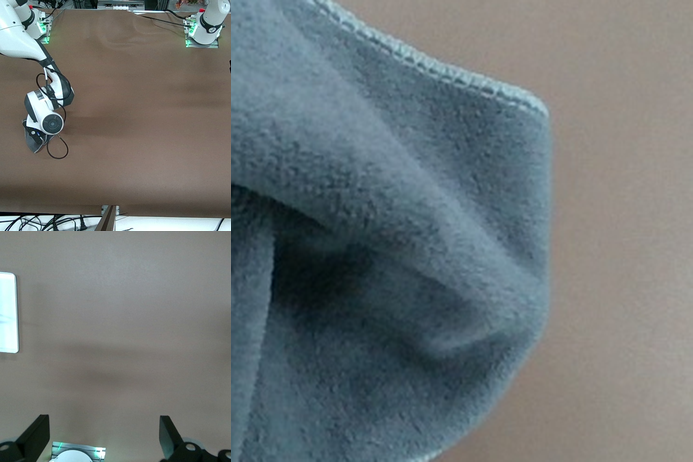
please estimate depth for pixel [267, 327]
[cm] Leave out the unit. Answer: 17.5
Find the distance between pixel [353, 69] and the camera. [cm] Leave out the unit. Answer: 19.3
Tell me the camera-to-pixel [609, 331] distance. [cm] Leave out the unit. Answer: 25.2
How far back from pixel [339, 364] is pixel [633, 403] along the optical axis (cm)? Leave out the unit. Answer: 7.1
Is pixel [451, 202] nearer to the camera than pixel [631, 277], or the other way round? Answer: pixel [451, 202]
